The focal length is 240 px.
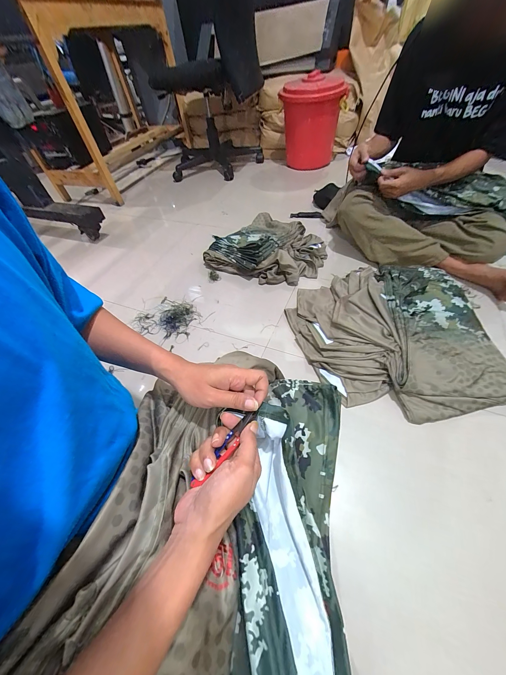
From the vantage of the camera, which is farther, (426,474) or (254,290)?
(254,290)

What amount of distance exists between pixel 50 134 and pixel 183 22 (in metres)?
0.918

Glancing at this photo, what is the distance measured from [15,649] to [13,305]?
293 millimetres

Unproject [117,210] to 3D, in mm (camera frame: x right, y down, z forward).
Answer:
(-740, -692, 1333)

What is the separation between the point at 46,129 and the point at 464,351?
6.317ft

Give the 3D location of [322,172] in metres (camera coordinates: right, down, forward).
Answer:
(0.405, -0.965, 1.428)

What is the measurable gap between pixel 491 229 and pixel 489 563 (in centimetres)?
80.7

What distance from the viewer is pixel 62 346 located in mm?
237

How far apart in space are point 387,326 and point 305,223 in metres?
0.731

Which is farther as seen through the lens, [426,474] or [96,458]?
[426,474]

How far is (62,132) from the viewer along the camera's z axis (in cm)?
117.1

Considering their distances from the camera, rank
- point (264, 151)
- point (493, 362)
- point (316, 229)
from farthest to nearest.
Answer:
1. point (264, 151)
2. point (316, 229)
3. point (493, 362)

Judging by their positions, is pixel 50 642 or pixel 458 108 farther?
pixel 458 108

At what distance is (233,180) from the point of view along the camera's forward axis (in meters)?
1.431

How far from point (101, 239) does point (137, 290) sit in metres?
0.446

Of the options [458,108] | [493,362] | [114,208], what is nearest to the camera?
[493,362]

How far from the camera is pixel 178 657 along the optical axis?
0.757 ft

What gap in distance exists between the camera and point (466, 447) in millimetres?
499

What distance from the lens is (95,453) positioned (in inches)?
10.21

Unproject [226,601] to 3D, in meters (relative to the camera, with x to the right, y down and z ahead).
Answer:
(-0.030, 0.299, 0.276)

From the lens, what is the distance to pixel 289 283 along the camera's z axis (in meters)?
0.862

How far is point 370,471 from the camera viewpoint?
20.11 inches

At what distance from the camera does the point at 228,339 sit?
29.12 inches
